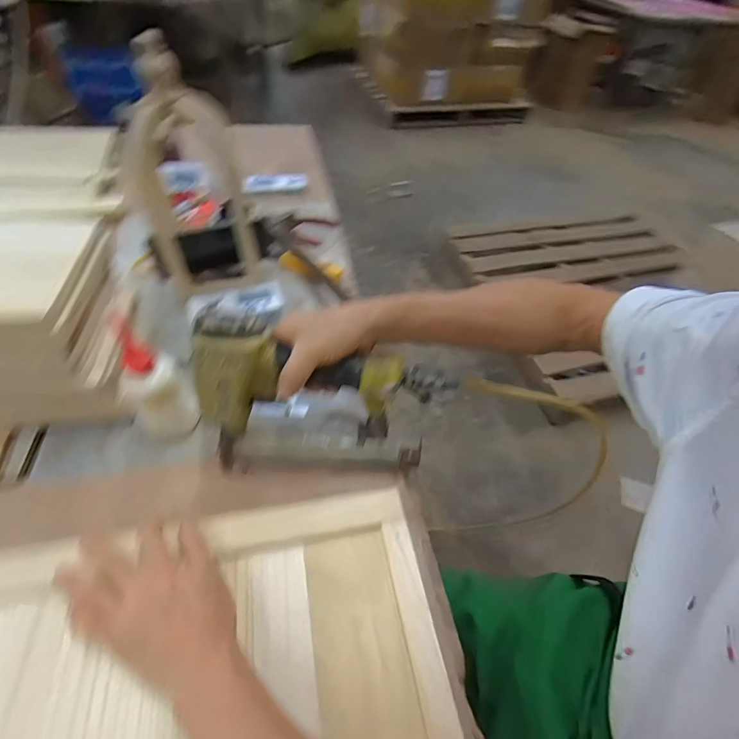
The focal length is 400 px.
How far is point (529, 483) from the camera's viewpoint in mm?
1204

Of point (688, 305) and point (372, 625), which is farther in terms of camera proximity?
point (372, 625)

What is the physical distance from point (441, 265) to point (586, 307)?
1.577 meters

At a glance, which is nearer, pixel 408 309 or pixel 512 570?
pixel 408 309

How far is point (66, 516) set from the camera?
409mm

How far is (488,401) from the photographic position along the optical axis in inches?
54.90

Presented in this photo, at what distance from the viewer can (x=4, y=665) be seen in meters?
0.318

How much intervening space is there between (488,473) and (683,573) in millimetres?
997

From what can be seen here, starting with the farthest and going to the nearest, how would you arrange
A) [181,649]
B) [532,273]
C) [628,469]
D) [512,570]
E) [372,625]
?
[532,273]
[628,469]
[512,570]
[372,625]
[181,649]

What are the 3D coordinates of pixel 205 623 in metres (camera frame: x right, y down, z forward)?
(-0.125, 0.194, 0.307)

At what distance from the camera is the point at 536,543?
1.074 m

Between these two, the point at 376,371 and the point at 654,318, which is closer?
the point at 654,318

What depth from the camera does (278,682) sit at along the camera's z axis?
0.312 m

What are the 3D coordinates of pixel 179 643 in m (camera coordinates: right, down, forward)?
(-0.141, 0.204, 0.298)

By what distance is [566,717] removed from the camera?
1.186 feet

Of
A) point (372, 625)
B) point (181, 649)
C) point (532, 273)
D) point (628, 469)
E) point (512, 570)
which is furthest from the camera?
point (532, 273)

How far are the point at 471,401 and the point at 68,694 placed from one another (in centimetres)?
125.0

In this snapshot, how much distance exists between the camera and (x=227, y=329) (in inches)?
13.71

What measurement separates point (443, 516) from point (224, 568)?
837mm

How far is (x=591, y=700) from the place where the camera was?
365mm

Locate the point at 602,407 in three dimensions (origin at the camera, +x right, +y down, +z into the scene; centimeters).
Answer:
(73.2, 12.0, 125.9)

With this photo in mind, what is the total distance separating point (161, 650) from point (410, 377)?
29.9cm

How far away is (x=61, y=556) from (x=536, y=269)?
6.246ft
